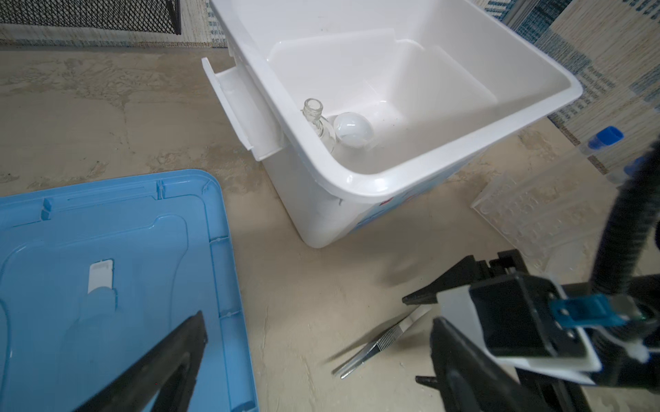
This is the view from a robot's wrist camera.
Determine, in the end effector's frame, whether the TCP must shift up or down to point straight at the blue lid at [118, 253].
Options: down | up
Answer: down
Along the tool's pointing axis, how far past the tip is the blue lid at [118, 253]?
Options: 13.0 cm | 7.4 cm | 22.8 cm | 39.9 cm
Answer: 13.0 cm
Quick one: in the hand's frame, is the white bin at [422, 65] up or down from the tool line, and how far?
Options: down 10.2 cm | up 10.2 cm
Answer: up 10.2 cm
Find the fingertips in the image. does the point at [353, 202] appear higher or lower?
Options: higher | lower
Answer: higher
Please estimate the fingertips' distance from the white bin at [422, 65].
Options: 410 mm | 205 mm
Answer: 410 mm
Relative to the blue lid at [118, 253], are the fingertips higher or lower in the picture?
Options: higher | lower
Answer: lower
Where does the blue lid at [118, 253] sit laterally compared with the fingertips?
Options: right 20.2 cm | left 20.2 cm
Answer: left 20.2 cm
